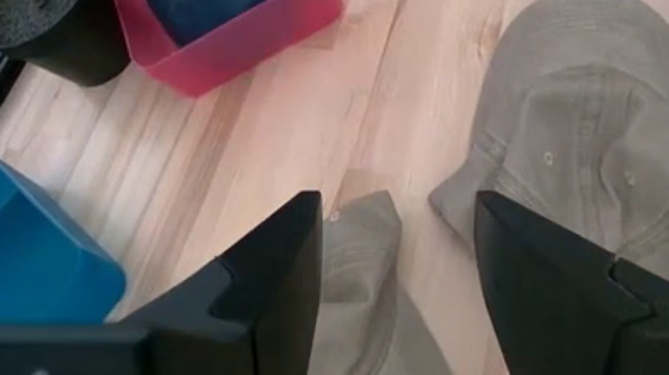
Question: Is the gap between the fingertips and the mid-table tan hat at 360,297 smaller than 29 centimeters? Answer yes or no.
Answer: yes

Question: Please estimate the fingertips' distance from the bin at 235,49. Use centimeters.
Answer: 38.5 centimeters

